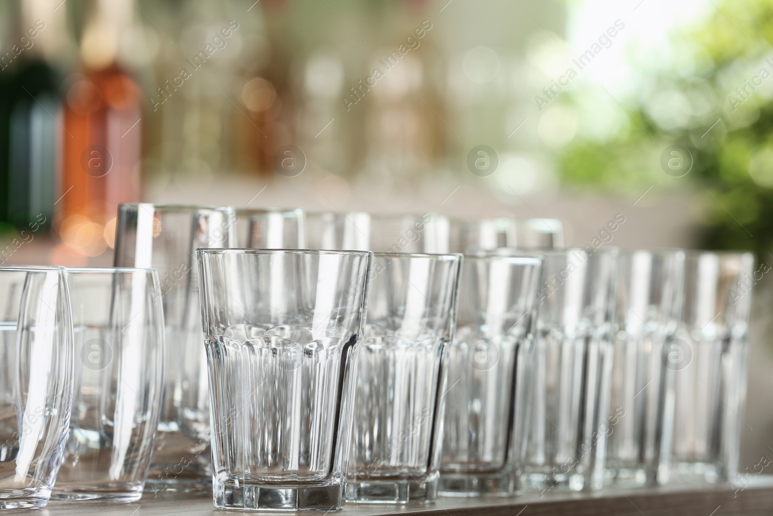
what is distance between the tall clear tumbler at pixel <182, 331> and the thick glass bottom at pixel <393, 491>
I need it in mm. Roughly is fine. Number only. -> 155
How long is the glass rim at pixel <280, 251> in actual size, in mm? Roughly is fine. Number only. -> 90
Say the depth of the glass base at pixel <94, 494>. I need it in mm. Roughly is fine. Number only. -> 751
